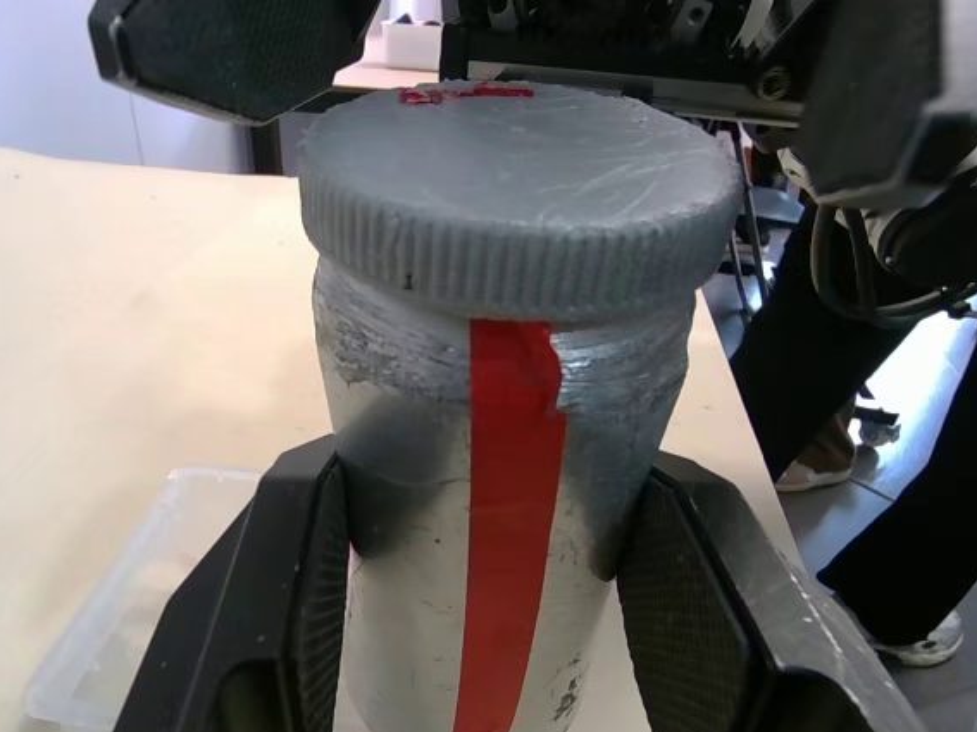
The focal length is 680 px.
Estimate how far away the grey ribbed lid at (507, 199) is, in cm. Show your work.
Real size ≈ 4.3 cm
Endpoints: (302, 189), (736, 212)
Size in pixels = sqrt((736 - 302)^2 + (212 - 189)^2) = 435 px
Distance = focal length * real size / size in pixels = 680 * 4.3 / 435 = 6.7 cm
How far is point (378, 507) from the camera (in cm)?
8.1
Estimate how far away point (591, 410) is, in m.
0.067
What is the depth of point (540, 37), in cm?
11.9
